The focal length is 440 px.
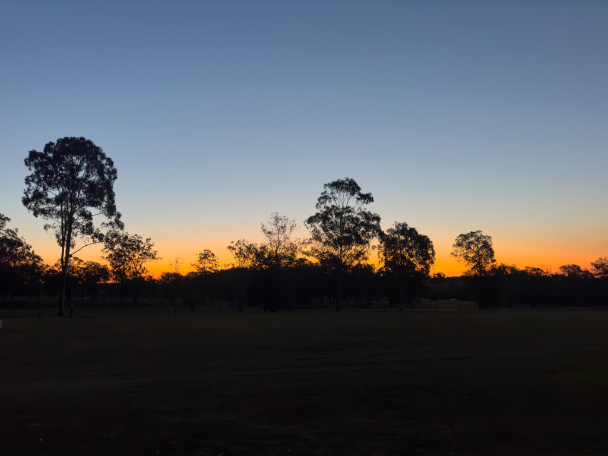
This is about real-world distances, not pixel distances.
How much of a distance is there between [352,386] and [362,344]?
8071 mm

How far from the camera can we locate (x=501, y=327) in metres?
26.4

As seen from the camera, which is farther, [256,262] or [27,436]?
[256,262]

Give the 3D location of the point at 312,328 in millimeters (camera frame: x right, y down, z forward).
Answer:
(477, 5955, 26141)

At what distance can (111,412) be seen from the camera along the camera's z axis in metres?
6.50

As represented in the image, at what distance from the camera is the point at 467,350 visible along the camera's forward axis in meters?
14.4

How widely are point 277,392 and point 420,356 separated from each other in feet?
20.8

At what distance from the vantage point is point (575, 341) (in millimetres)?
17453

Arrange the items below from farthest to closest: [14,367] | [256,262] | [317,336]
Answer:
[256,262]
[317,336]
[14,367]

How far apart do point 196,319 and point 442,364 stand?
3020 cm

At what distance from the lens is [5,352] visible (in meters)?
14.0

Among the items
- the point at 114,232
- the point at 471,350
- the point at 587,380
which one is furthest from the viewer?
the point at 114,232

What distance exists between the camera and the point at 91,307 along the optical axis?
79500mm

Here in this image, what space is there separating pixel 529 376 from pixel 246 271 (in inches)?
2838

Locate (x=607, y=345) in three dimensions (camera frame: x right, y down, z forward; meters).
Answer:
(10.93, 4.24, 15.81)

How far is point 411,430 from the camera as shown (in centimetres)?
567

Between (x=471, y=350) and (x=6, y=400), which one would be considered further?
(x=471, y=350)

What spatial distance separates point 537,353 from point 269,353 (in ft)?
27.4

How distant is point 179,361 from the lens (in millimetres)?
11992

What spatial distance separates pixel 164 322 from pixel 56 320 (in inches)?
372

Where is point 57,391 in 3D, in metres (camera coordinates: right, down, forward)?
(-4.54, 3.02, 8.11)

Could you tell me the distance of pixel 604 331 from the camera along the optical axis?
22.6 meters
